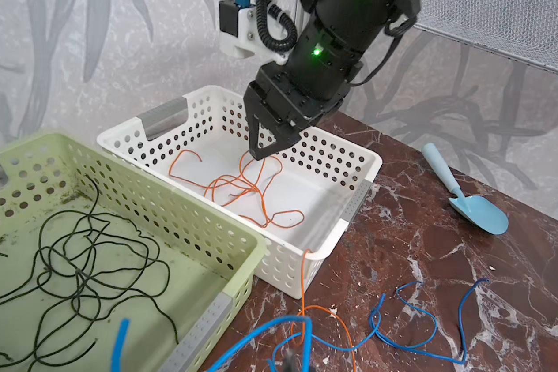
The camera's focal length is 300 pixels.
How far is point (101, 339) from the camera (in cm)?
27.0
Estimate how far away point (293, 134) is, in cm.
29.5
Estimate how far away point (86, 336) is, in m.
0.270
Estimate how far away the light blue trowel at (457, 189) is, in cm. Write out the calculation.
Real span ≈ 18.2 cm
Edge pixels: (424, 157), (502, 233)
Span in pixels = √((502 - 424)² + (233 - 157)²) = 109 px
Distance = focal length × real span / span in pixels = 300 × 18.2 / 109 = 50.1 cm
